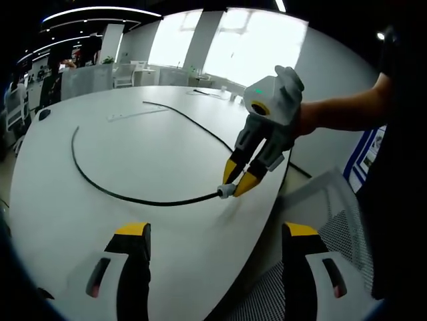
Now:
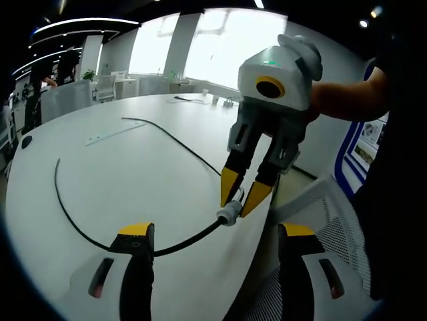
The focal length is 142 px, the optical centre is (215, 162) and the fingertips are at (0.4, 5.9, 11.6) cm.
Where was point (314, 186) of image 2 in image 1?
[320, 177]
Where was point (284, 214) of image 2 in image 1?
[291, 200]
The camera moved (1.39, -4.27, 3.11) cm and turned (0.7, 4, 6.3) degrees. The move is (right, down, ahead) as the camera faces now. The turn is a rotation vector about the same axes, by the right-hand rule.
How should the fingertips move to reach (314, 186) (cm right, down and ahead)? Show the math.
Same point in image 1: (320, 177)
Lens distortion: too large to triangulate
Depth ≈ 25.3 cm
Right of the camera ≈ 21.7 cm
Down from the camera ≈ 5.4 cm
From the fingertips = (right, down, depth) - fingertips = (21.7, 5.4, 25.3) - (0.4, 5.9, 11.6) = (21.3, -0.5, 13.7) cm
Between the fingers? no
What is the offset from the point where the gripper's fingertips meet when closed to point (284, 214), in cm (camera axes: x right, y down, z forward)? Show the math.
Same point in image 1: (291, 200)
Lens distortion: too large to triangulate
Depth ≈ 30.1 cm
Right of the camera ≈ 16.8 cm
Down from the camera ≈ 12.7 cm
From the fingertips = (right, down, depth) - fingertips = (16.8, 12.7, 30.1) - (0.4, 5.9, 11.6) = (16.4, 6.8, 18.5) cm
Between the fingers? no
